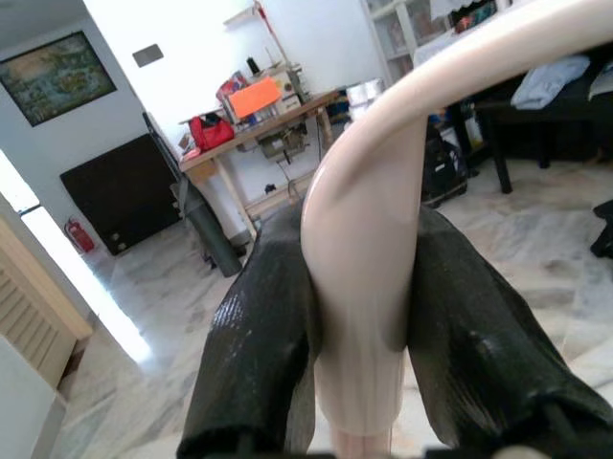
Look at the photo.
[request] How far from the camera would you say the point at (x=334, y=417) is?
[reply] 9.9 cm.
[request] Distance of the point at (x=575, y=272) relative to the point at (x=350, y=315)?
[reply] 129.6 cm.
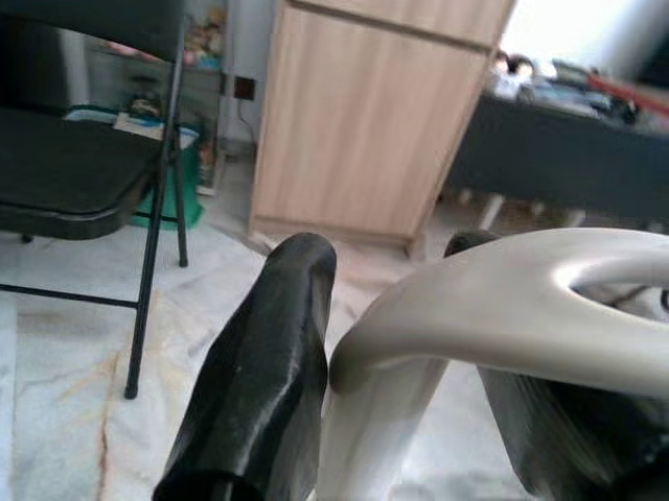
[request] How far from the camera would you say the point at (x=119, y=156) is?
[reply] 77.5 cm.
[request] Distance of the point at (x=51, y=231) relative to the point at (x=119, y=156)?
[reply] 22.2 cm.
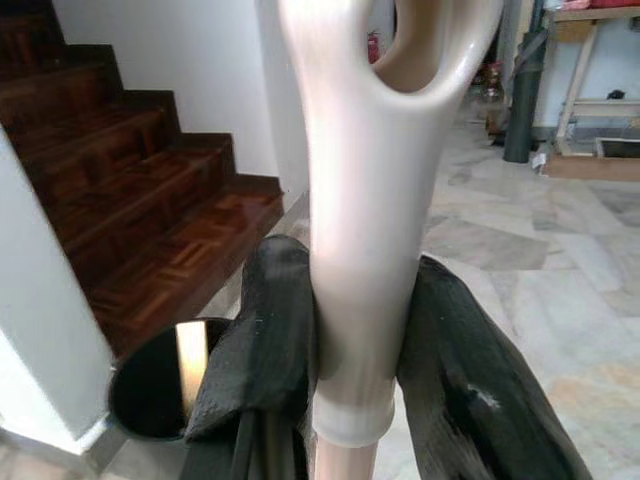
[request] How far from the camera would you say the point at (x=519, y=367) is?
[reply] 6.3 cm.
[request] Distance of the point at (x=393, y=312) relative to the point at (x=403, y=359)?
[reply] 1.4 cm.
